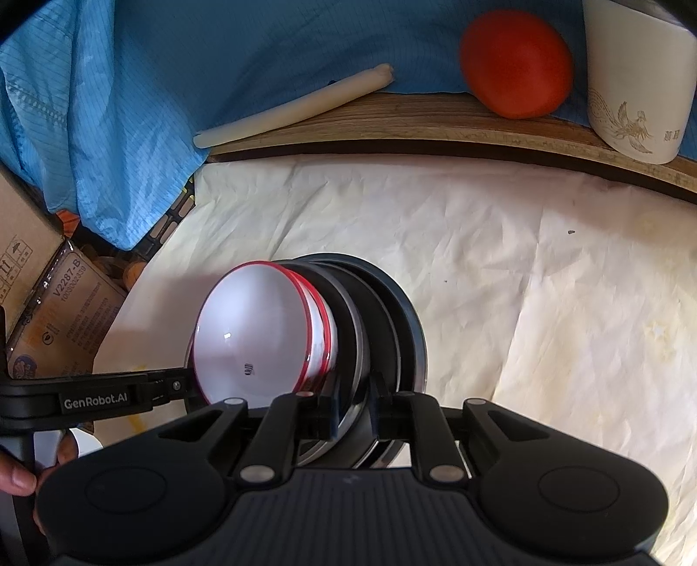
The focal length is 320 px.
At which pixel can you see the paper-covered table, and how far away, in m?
(501, 261), 0.182 m

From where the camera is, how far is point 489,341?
0.168 m

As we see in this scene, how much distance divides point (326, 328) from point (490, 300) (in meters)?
0.100

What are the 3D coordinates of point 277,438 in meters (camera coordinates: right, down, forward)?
(-0.018, 0.030, 0.069)

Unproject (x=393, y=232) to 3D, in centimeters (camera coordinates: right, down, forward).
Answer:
(2.7, -5.6, 22.5)

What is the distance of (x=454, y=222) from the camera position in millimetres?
205

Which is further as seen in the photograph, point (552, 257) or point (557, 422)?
point (552, 257)

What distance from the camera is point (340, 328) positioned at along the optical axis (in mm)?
141

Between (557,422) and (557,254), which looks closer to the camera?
(557,422)

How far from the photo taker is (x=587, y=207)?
161 millimetres

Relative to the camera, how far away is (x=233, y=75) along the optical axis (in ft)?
0.759

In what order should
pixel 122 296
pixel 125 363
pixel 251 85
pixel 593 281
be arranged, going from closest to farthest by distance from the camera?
1. pixel 593 281
2. pixel 251 85
3. pixel 125 363
4. pixel 122 296

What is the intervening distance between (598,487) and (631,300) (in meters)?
0.150

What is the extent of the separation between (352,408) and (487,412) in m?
0.063

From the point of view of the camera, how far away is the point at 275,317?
0.490 feet

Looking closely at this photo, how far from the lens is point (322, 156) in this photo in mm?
279

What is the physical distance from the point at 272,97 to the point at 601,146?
275mm

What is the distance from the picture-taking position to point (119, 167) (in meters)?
0.239
